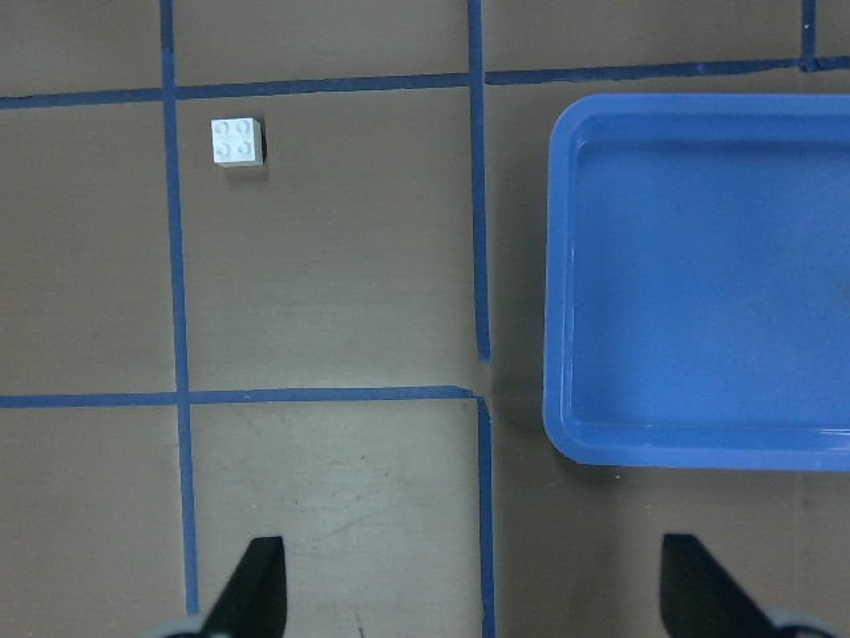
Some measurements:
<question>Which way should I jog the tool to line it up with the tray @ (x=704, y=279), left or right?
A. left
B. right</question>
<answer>B</answer>
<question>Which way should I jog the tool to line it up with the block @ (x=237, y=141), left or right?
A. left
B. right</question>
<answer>A</answer>
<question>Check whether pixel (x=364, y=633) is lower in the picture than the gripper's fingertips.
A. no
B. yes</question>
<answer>B</answer>
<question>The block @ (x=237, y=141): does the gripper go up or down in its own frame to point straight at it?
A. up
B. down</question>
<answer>A</answer>
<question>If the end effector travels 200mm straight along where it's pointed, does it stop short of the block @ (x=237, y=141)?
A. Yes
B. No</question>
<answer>A</answer>
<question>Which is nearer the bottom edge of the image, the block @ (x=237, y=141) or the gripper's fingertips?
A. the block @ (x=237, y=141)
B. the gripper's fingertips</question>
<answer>B</answer>
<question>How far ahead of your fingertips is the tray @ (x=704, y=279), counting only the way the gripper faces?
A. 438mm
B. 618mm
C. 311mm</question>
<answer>C</answer>
